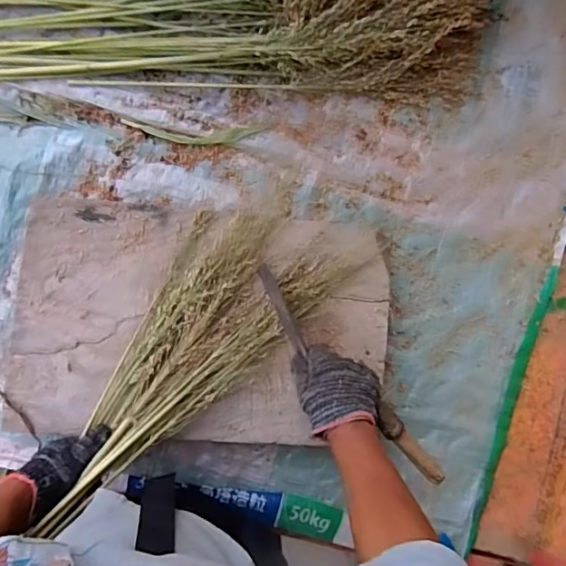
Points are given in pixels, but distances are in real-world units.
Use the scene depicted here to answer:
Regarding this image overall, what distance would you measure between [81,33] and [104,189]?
227 mm

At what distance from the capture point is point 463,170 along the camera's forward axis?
773mm

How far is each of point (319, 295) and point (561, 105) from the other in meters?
0.495

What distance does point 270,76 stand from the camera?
0.742 meters

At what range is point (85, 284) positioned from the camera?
659 millimetres

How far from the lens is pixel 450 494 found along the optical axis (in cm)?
72.7

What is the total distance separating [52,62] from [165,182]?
23.1 cm

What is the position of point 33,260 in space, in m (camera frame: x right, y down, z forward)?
(-0.321, -0.029, 0.656)

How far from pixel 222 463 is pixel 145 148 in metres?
0.454

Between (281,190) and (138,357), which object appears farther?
(281,190)

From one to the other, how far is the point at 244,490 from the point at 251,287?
28.1cm

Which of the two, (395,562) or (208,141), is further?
(208,141)

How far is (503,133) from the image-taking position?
779mm

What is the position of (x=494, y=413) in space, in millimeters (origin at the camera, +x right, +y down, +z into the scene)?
(304, 188, 730)

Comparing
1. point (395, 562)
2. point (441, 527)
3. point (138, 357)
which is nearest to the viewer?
point (395, 562)

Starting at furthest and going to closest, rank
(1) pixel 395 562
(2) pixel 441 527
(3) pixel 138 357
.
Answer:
(2) pixel 441 527 → (3) pixel 138 357 → (1) pixel 395 562

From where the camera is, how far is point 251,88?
2.465 ft

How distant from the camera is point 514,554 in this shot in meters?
0.737

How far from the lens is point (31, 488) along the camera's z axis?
51.5 cm

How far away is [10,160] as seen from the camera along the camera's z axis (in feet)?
2.296

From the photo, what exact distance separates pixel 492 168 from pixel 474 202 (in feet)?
0.197

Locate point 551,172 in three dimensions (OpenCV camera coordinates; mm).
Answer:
(410, -168, 772)

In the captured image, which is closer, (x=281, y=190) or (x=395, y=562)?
(x=395, y=562)
